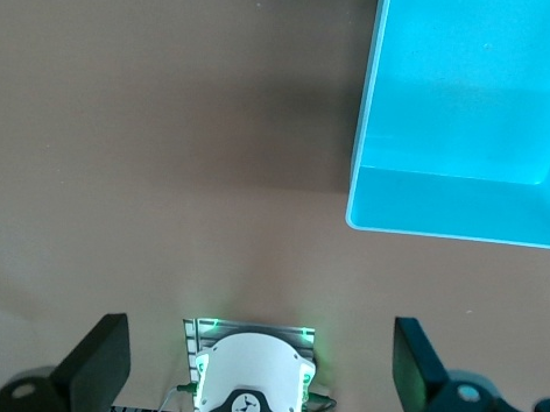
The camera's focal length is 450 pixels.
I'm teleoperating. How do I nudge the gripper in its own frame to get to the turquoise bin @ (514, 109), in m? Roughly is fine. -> 0.24 to the right, 0.08 up, 0.31 forward
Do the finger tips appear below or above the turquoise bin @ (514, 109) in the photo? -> Below
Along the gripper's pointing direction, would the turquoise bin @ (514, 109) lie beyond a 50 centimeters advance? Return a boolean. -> False
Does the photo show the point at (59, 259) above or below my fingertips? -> Above
